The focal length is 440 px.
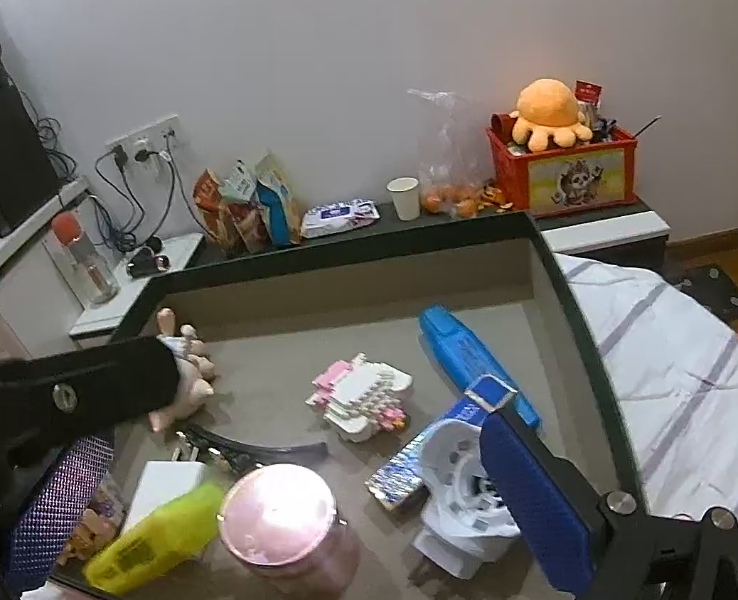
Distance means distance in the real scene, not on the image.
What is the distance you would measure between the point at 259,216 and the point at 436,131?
1.579ft

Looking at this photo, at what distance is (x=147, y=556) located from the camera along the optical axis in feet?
0.500

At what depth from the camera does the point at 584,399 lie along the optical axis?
0.185 metres

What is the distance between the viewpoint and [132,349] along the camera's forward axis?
9.1cm

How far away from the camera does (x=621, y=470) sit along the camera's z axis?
0.137 meters

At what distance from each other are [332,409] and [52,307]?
1.037 metres

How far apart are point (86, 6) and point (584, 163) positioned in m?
1.304

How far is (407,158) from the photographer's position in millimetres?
1089

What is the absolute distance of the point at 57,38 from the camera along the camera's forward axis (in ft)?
2.726

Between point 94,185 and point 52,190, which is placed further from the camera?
point 94,185

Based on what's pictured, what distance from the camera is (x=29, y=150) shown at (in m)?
0.886

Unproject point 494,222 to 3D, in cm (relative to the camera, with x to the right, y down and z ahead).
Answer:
(8.2, -4.9, 27.4)

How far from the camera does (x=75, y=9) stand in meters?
0.789

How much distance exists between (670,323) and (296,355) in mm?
253

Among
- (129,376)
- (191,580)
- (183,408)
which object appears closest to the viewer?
(129,376)

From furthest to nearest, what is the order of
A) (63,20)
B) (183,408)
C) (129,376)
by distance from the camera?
(63,20)
(183,408)
(129,376)

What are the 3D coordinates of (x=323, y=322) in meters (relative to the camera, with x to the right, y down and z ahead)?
(-0.033, 0.016, 0.312)

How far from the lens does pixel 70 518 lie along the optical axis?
0.070m

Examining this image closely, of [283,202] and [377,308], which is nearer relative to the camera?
[377,308]

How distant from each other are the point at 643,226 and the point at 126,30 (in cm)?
134.5

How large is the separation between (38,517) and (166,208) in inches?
49.10

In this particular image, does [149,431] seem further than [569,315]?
Yes

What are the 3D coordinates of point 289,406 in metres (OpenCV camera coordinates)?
(-0.047, 0.065, 0.258)
